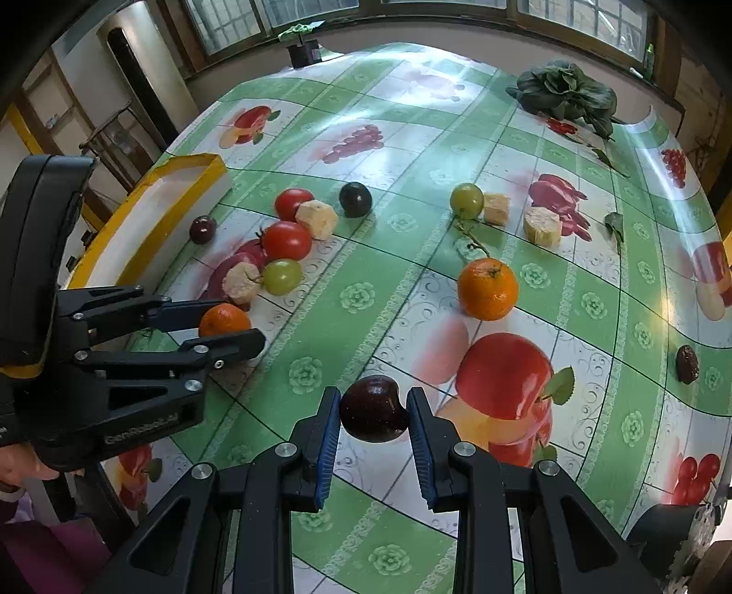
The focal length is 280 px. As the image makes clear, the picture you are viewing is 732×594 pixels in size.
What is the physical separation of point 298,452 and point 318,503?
1.7cm

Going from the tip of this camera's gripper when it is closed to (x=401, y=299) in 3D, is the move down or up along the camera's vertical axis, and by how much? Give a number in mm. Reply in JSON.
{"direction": "up", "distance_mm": 52}

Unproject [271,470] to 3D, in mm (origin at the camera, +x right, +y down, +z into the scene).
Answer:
(-27, 41, 68)

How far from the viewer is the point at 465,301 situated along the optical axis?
150 millimetres

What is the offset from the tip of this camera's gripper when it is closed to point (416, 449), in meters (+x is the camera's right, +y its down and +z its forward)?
(0.016, 0.009, -0.036)

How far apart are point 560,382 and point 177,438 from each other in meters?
0.254

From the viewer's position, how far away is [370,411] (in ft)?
0.355

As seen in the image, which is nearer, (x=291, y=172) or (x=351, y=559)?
(x=351, y=559)

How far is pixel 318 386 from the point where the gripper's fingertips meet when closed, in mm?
42

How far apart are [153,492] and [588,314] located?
0.339m

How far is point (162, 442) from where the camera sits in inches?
6.13

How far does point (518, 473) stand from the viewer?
0.068 meters

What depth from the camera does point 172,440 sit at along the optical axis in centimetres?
15.6

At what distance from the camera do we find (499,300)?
137mm

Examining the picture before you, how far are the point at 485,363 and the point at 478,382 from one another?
0.040 ft

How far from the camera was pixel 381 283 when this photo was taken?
0.594ft

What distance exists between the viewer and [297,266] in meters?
0.180

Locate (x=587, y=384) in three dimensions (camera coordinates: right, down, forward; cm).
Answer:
(13.3, 3.6, 13.0)

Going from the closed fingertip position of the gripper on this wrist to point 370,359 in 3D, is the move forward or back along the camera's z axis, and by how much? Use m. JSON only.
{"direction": "forward", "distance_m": 0.032}

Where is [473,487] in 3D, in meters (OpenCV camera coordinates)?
(0.027, 0.042, 0.060)

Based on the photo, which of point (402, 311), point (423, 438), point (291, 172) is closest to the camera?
point (423, 438)

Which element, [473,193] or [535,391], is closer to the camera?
[535,391]

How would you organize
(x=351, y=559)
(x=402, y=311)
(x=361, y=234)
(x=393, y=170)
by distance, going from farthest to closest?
(x=393, y=170) → (x=361, y=234) → (x=402, y=311) → (x=351, y=559)

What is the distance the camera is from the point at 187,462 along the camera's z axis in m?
0.148

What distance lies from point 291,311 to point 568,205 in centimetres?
25.0

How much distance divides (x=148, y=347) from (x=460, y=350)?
25.0cm

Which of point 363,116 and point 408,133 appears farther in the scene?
point 363,116
